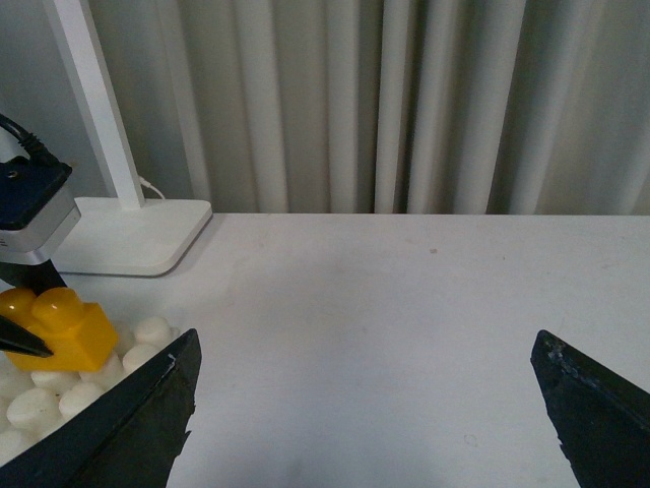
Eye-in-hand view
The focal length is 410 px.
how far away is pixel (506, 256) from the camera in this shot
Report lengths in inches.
18.6 inches, roughly.
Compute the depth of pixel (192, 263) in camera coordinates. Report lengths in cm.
Estimated at 47.5 centimeters.
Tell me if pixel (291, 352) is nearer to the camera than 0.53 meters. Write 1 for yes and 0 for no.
1
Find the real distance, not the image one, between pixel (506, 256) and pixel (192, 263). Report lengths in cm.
Approximately 36.8 centimeters.
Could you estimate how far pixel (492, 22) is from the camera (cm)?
The camera is 43.8 centimeters from pixel (492, 22).
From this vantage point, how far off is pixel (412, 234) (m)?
I'd estimate 0.530 meters.
